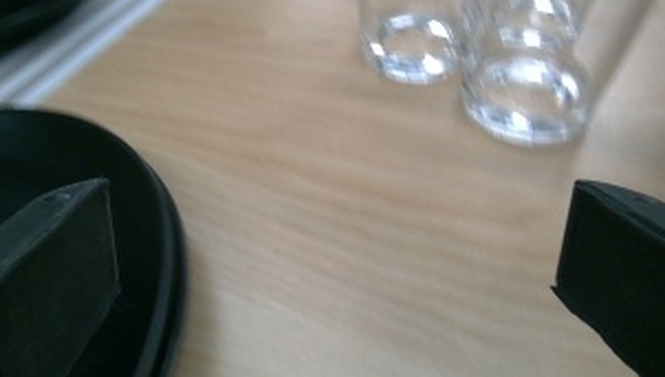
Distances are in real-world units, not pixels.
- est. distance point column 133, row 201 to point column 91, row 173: 33 mm
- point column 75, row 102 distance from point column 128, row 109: 36 mm
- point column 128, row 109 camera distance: 267 mm
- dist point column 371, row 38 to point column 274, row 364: 181 mm
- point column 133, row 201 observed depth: 179 mm
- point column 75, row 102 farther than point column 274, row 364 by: 101 mm
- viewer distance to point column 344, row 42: 303 mm
